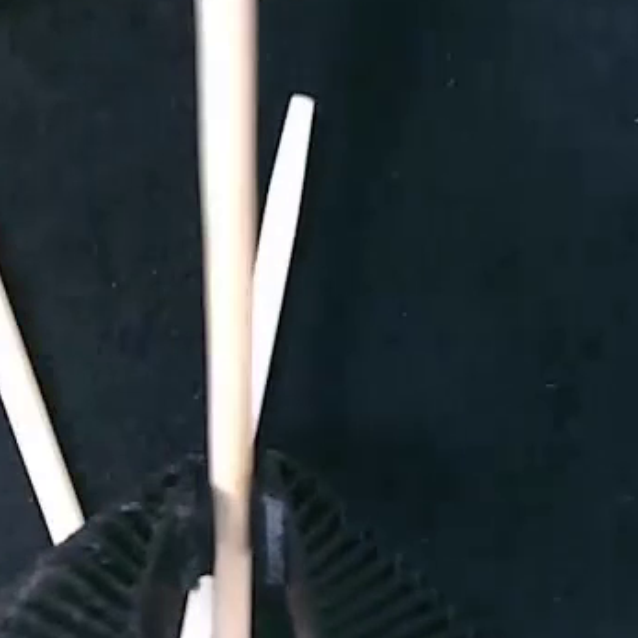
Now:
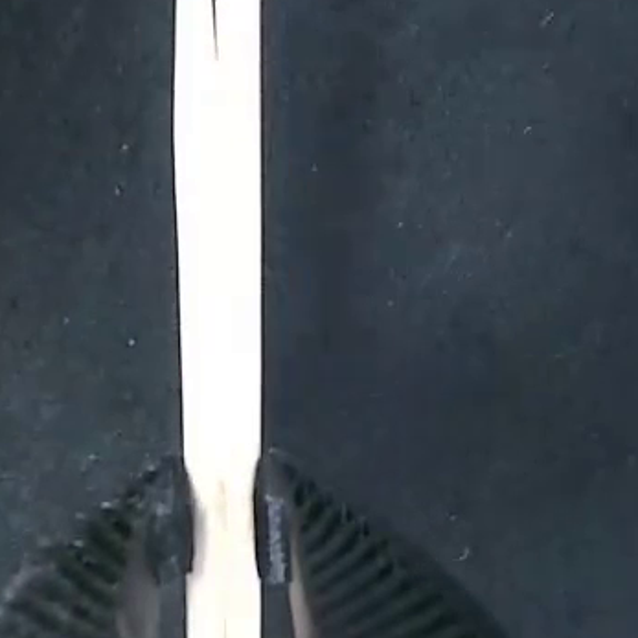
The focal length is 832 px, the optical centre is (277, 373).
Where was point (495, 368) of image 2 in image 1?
out of view
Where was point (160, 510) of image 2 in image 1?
on the gripper
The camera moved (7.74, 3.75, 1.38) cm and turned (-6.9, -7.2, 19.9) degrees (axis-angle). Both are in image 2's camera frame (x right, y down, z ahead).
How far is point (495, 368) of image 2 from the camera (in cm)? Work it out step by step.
Same point in image 1: out of view, so can't triangulate
Depth by eye ≈ 16.8 cm
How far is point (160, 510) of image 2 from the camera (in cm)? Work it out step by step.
Same point in image 1: it moves with the camera, so can't triangulate
Depth by eye ≈ 11.6 cm
